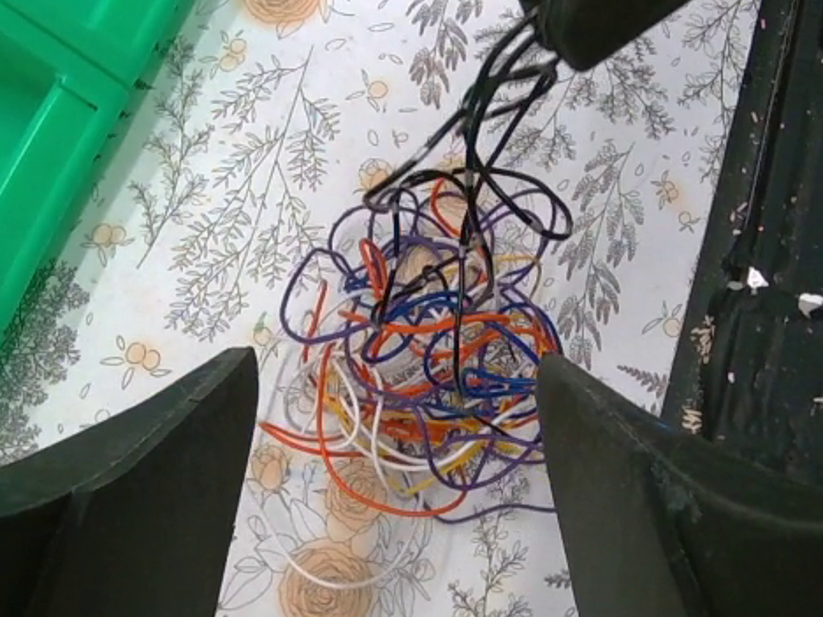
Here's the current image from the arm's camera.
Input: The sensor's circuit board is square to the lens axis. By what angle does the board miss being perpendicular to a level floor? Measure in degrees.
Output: around 79°
